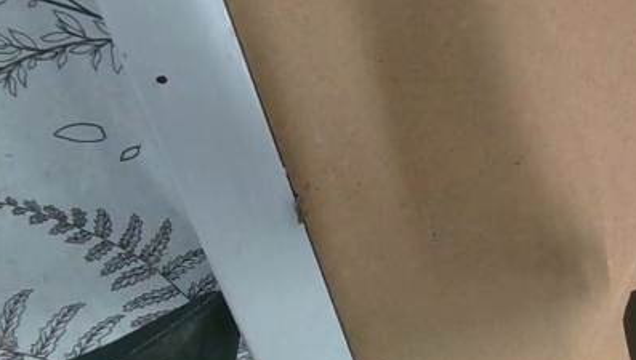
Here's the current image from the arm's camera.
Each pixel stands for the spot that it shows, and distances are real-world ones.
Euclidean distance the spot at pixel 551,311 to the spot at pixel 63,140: 4 in
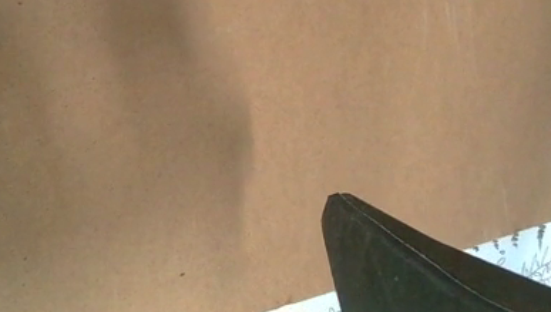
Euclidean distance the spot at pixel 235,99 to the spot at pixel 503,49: 5 in
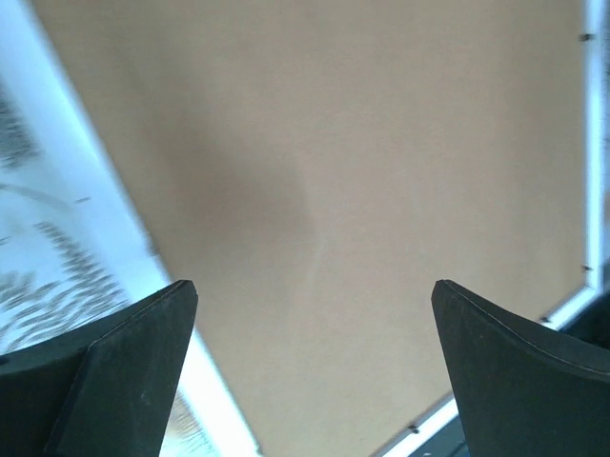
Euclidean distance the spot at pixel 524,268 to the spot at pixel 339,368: 7 in
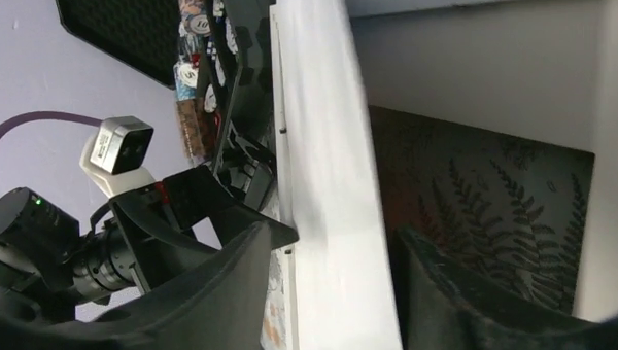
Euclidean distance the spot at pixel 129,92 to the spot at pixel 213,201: 18 in
